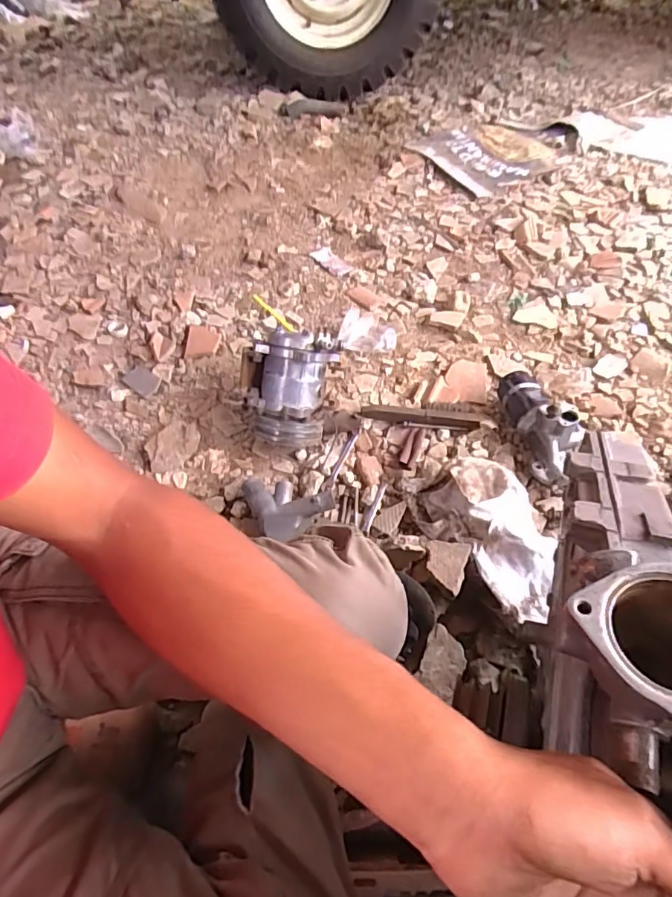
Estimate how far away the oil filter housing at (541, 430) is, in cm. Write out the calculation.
Opposite edges: (509, 373), (565, 486)
Physical size ≈ 23.7 cm
Size in the image = √((565 − 509)² + (486 − 373)²) = 126 px
Focal length ≈ 510 px
Distance = focal length × physical size / size in the image = 510 × 23.7 / 126 = 95.9 cm
